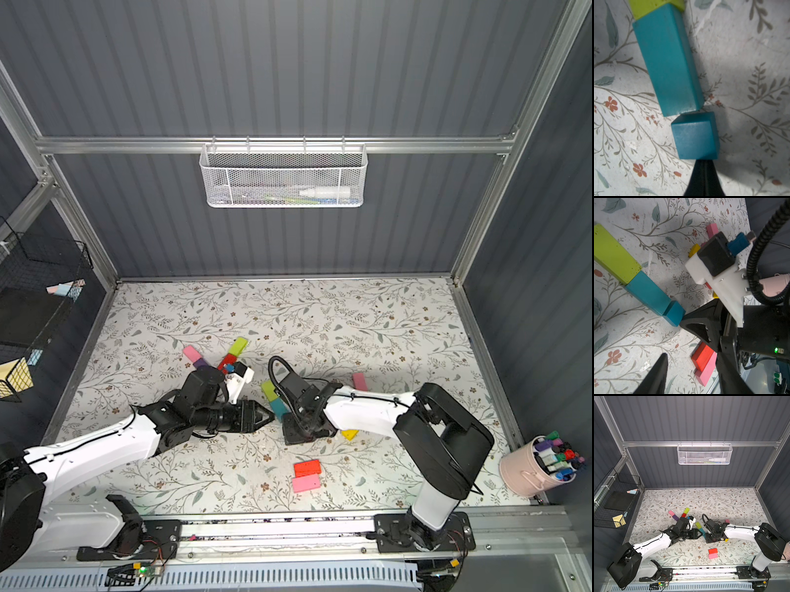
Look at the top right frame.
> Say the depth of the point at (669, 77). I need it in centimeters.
approximately 7.2 cm
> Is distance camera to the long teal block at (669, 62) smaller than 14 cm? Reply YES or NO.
YES
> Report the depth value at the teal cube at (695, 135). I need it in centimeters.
approximately 7.7 cm
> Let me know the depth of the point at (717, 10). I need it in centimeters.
approximately 6.5 cm
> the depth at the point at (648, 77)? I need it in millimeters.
approximately 96 mm
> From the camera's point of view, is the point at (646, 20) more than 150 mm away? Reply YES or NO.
NO
